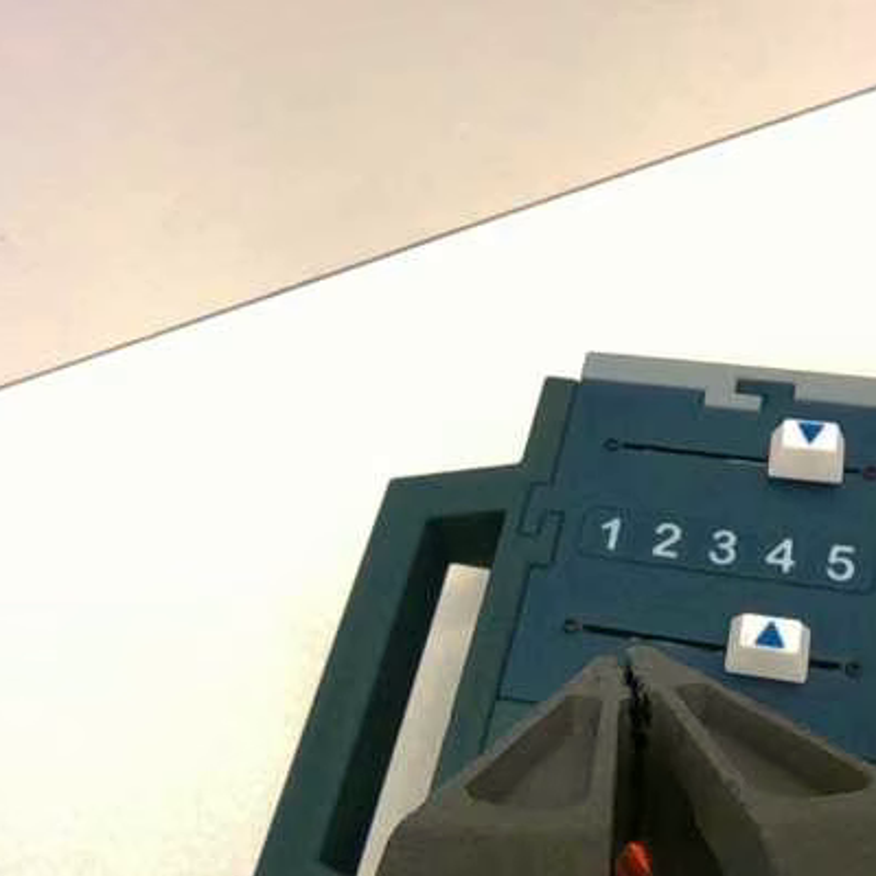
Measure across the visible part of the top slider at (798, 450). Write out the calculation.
Actual size ≈ 1.9 cm
Endpoints: (770, 448), (844, 454)
Size in pixels = √((844 - 770)² + (454 - 448)²) = 74 px
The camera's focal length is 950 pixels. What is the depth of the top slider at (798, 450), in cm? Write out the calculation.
Depth = focal length · actual size / size in pixels = 950 · 1.9 / 74 = 24.4 cm
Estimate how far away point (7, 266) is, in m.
0.386
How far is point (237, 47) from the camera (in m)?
0.346
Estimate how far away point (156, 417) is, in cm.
41.0
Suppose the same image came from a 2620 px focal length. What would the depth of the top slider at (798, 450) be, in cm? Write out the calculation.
Depth = focal length · actual size / size in pixels = 2620 · 1.9 / 74 = 67.3 cm
